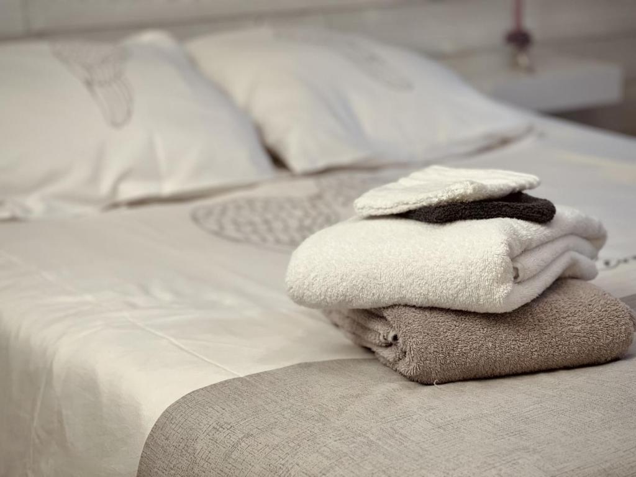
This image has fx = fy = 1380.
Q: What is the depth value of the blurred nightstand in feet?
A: ~10.1 ft.
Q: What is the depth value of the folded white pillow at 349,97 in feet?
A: ~8.2 ft.
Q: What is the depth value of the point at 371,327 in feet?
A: ~5.2 ft.
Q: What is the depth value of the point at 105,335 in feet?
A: ~5.6 ft.
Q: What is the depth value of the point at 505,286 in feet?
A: ~5.0 ft.
